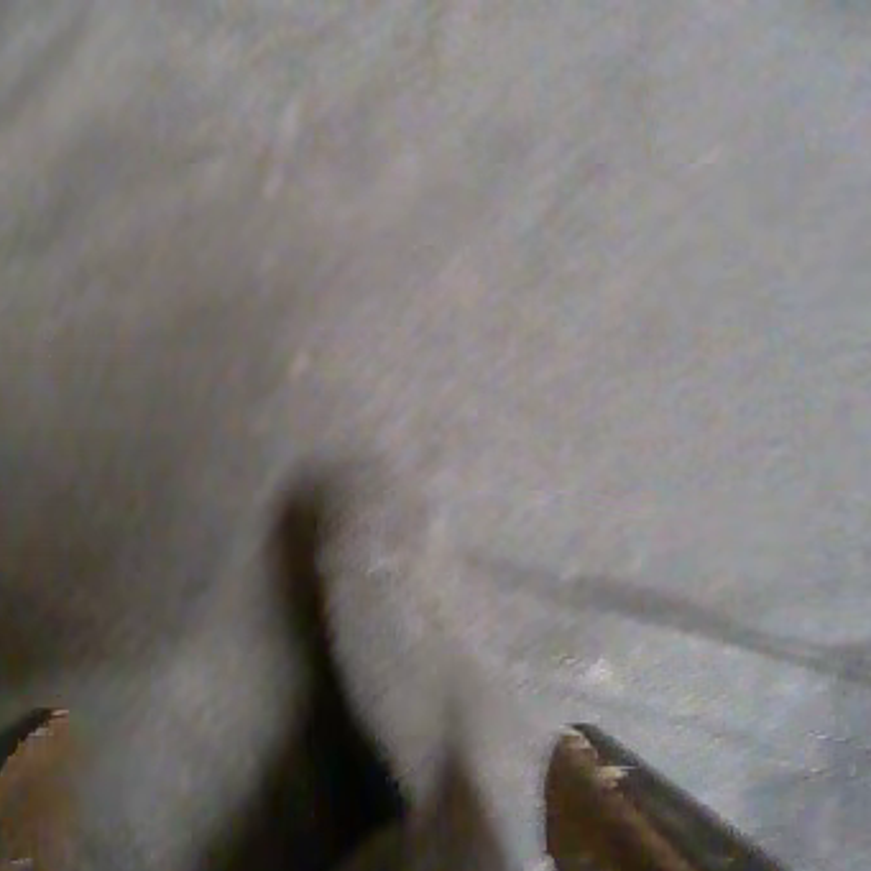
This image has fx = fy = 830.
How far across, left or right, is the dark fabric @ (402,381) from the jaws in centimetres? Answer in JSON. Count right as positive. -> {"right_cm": 1.6}
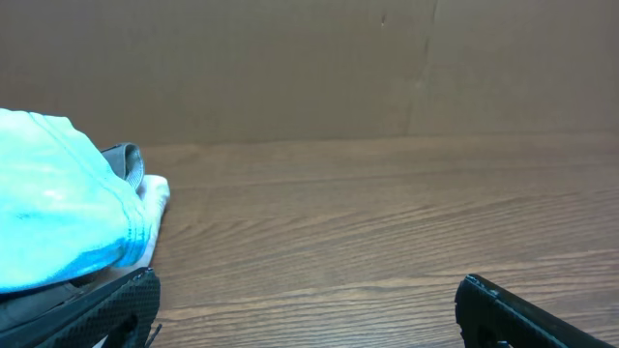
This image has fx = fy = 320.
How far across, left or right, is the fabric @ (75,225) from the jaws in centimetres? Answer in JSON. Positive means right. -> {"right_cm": -15.2}
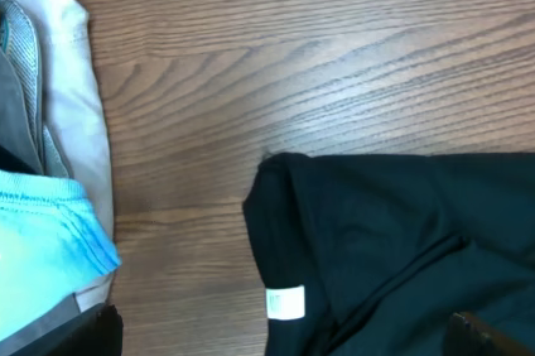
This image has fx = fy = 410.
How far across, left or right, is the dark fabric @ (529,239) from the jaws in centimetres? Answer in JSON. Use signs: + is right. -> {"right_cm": 20.6}
